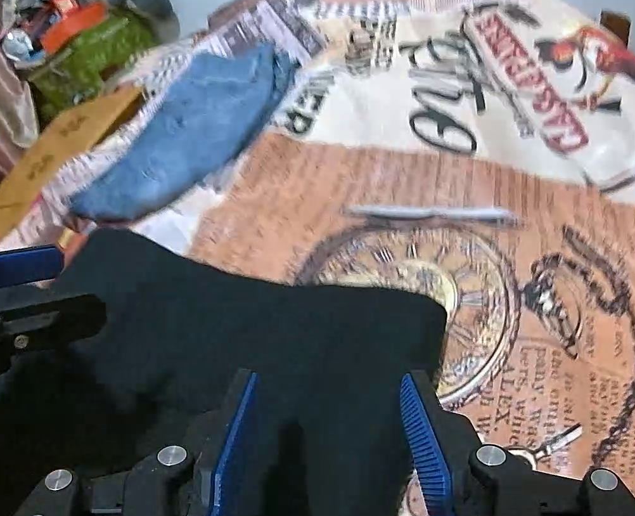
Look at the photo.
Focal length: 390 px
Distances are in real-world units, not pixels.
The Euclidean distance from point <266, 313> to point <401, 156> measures 173 millimetres.
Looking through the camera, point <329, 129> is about 328 millimetres away.
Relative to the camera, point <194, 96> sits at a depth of 493 millimetres.
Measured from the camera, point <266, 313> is 194 millimetres away.
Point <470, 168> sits 271 millimetres from the camera.
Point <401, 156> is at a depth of 295 millimetres.
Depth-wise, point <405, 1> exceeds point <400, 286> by 283 millimetres.
